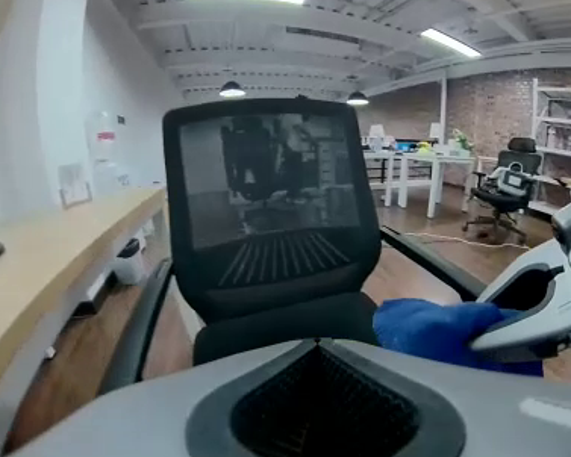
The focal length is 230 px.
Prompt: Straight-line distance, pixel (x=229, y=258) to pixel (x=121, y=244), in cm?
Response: The distance is about 25.2 cm.

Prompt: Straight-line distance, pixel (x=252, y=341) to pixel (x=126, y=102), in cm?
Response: The distance is about 321.7 cm.

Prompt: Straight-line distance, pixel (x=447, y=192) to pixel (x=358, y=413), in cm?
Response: The distance is about 444.9 cm.

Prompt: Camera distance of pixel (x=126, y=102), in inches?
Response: Close to 93.2 in.

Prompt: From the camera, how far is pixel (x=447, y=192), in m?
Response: Depth: 3.435 m.

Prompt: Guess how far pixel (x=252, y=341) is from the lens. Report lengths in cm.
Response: The camera is 51.1 cm from pixel (x=252, y=341).

